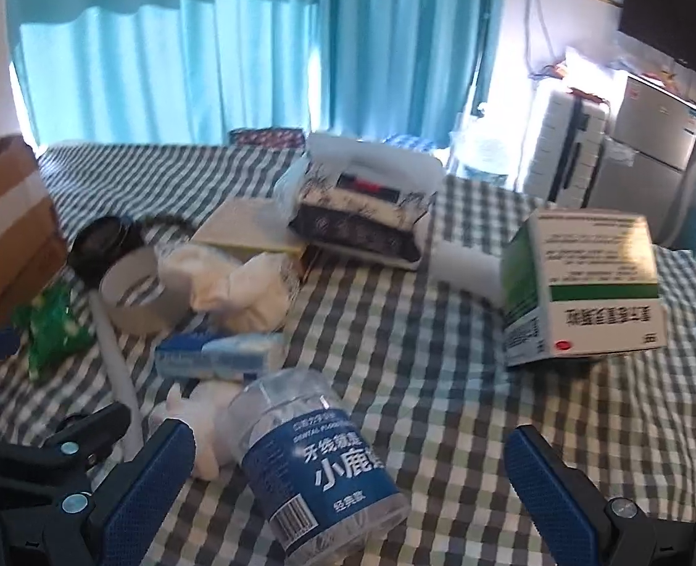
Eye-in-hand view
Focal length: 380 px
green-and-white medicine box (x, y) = [580, 290]
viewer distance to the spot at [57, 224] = 30.0 centimetres.
